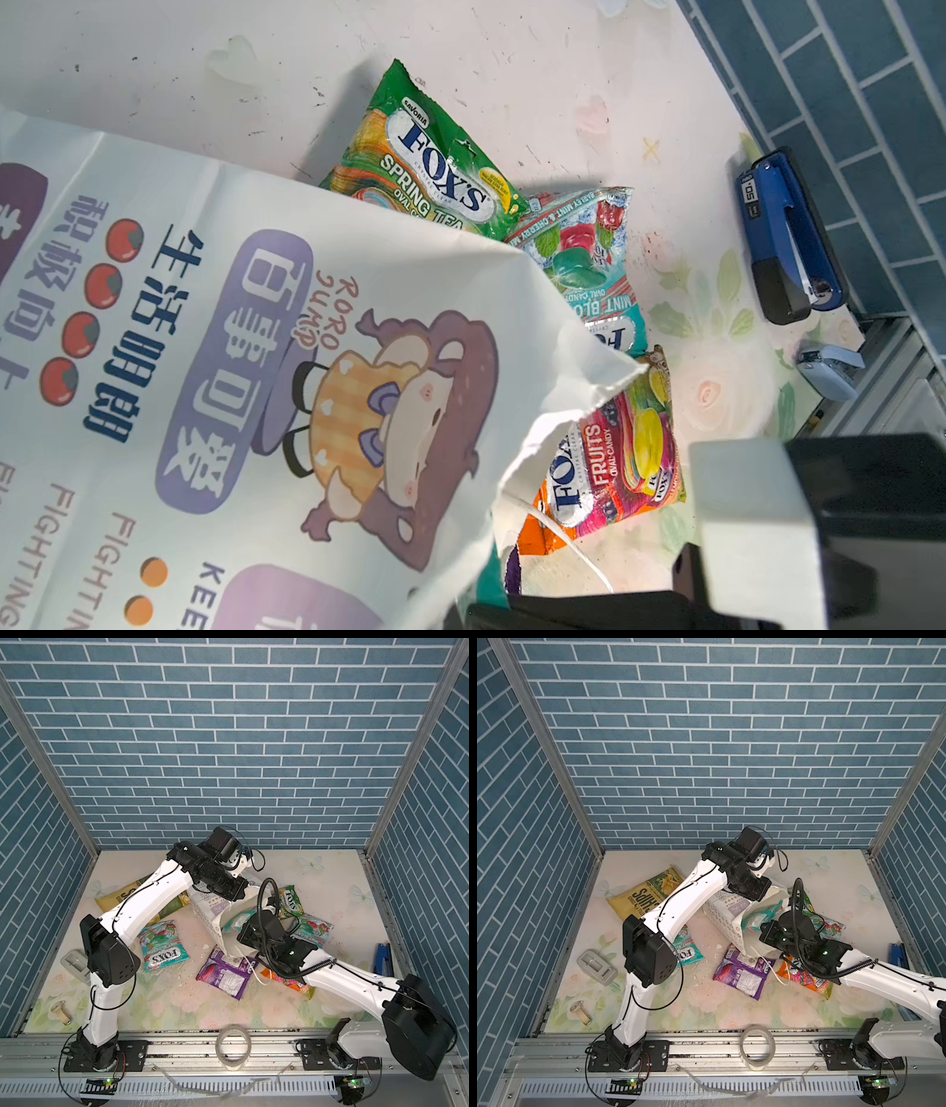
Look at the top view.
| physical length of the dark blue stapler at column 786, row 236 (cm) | 15.1 |
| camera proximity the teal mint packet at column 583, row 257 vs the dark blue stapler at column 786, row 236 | teal mint packet |
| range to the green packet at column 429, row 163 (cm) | 27.8 |
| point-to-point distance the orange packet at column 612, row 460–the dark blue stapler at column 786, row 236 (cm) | 29.2 |
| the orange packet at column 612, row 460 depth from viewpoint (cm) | 30.7 |
